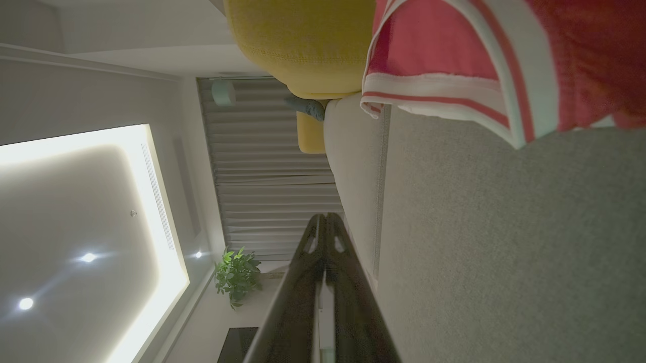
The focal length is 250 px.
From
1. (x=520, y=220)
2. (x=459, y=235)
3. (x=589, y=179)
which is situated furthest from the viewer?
(x=459, y=235)

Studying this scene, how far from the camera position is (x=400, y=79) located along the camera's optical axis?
17.6 centimetres

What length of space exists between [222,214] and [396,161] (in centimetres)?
399.1

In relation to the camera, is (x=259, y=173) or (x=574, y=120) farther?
(x=259, y=173)

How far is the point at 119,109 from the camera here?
233.8 cm

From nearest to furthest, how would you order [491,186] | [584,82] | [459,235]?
1. [584,82]
2. [491,186]
3. [459,235]

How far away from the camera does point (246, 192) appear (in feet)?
12.764

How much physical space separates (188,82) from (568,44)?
3.978m

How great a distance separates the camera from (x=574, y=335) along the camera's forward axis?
11.6cm

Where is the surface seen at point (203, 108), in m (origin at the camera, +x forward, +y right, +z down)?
(3.473, -1.684, -1.309)

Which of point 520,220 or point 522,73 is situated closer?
point 522,73

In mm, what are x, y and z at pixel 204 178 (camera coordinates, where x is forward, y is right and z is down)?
(3622, -1735, -341)

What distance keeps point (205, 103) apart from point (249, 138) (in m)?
0.758

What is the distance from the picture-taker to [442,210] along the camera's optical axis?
8.81 inches

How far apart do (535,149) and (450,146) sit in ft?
0.260

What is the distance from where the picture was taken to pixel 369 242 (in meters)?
0.699

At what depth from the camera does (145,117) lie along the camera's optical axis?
2.682 meters

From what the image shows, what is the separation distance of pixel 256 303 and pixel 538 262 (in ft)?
12.131

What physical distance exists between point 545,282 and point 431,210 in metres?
0.121

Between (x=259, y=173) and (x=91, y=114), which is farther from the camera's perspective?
(x=259, y=173)

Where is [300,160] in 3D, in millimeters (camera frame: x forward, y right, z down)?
(3762, -346, -620)

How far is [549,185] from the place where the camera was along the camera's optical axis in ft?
0.412

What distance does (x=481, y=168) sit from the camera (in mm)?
174
